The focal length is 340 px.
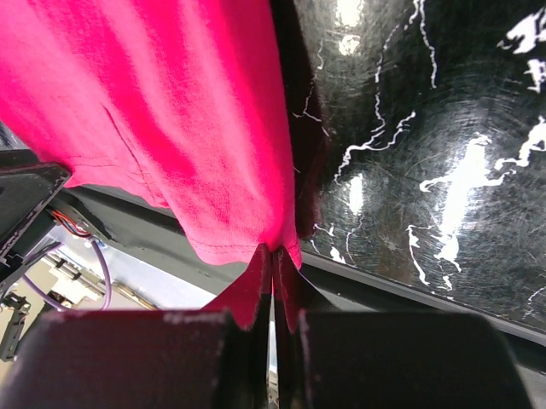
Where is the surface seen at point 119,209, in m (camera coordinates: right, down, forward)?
(-0.136, 0.001, 0.287)

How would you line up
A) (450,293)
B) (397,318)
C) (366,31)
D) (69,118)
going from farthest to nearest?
(69,118) → (450,293) → (366,31) → (397,318)

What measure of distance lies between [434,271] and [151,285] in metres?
0.487

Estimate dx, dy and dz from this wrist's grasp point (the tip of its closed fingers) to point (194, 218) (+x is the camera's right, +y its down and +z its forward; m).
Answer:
(-0.039, -0.014, 0.016)

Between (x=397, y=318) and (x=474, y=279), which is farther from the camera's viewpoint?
(x=474, y=279)

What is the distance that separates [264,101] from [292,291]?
0.055m

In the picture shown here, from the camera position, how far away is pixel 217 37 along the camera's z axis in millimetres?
86

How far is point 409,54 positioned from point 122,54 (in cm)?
9.6

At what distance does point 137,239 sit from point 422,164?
296mm

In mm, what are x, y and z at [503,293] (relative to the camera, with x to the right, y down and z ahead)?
(89, 33, 129)

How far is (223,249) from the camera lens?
0.170 meters

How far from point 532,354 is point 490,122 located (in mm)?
142

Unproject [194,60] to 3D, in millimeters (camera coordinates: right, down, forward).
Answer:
(-25, -45, 101)

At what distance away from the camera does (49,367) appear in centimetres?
3.1

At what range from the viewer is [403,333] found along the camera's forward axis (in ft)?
0.107

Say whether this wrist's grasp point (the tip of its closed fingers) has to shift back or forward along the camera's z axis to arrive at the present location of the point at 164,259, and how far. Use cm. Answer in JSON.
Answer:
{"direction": "forward", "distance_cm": 19.1}

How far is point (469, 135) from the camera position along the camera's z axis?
8.5 centimetres

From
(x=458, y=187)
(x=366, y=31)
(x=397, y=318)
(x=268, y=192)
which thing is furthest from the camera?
(x=268, y=192)

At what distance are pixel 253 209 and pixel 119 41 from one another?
7.7 centimetres

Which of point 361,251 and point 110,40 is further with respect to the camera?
point 361,251

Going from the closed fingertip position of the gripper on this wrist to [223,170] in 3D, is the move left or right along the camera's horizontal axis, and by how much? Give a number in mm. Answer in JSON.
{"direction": "left", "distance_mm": 20}

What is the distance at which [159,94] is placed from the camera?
0.120 m

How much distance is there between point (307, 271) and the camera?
0.208m

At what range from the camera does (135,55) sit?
11.3cm

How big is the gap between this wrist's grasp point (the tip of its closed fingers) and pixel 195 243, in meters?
0.048

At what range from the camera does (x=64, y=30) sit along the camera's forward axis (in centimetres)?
11.8
